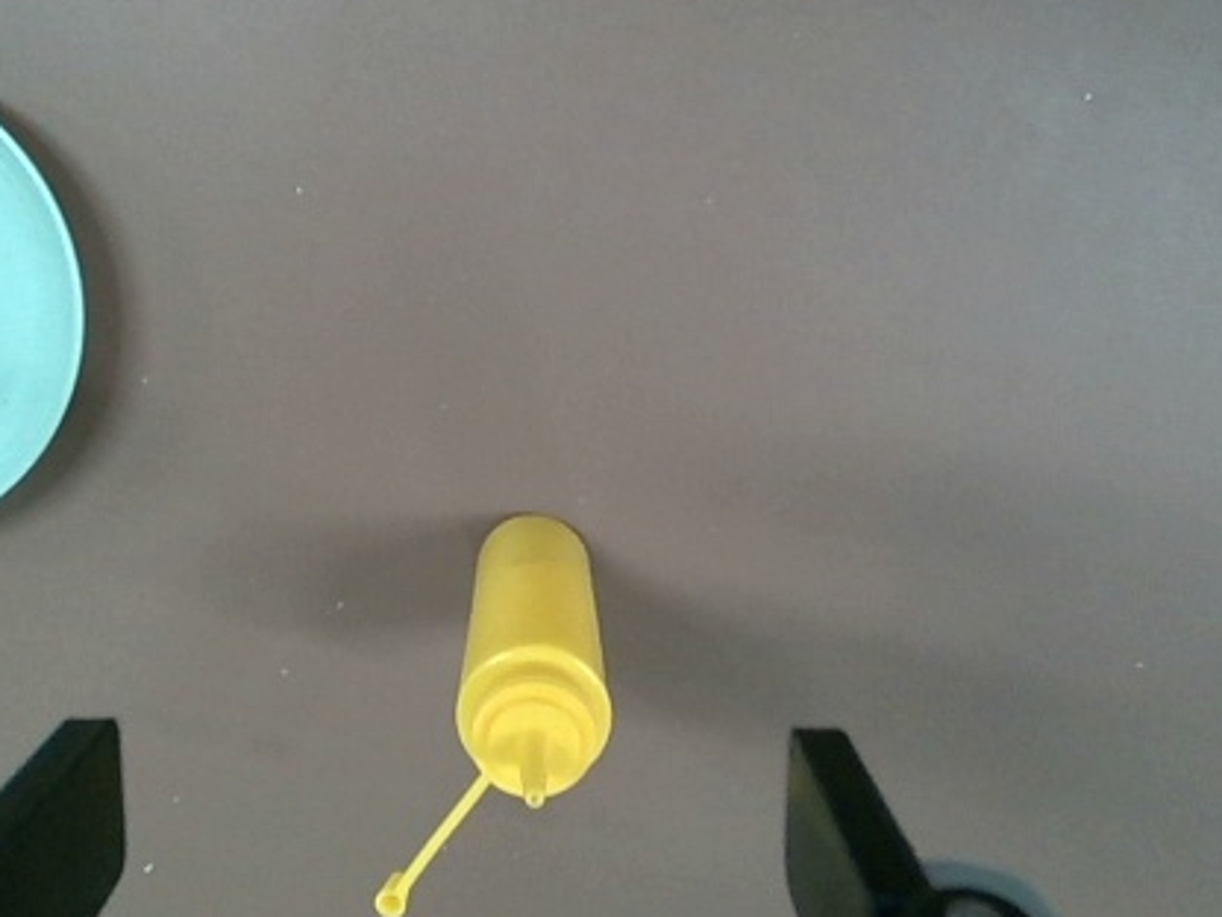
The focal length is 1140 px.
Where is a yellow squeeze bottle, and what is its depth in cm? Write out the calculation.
Pixel: (536, 698)
Opposite edges: (455, 714), (596, 756)
Size in the image = sqrt((596 - 455)^2 + (756 - 714)^2) = 147 px
Real size ≈ 4.5 cm
Distance from the camera = focal length * real size / size in the image = 1140 * 4.5 / 147 = 34.9 cm
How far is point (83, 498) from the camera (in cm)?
48.3
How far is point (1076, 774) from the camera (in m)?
0.50
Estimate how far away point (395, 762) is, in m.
0.50
